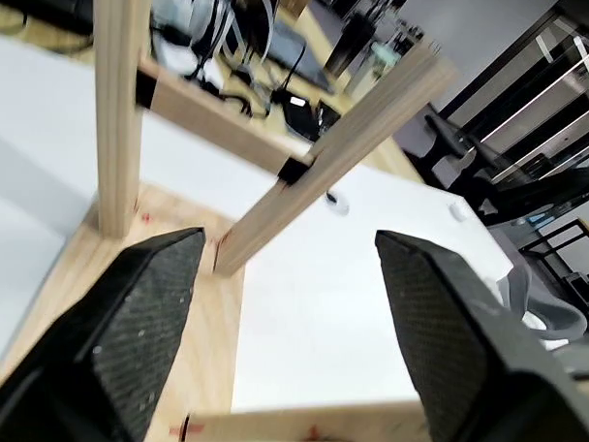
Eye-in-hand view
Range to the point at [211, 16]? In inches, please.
18 in
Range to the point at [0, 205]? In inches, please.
8 in
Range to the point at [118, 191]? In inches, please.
8 in
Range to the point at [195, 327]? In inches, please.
9 in
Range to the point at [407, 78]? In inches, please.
7 in
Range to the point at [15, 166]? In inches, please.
9 in
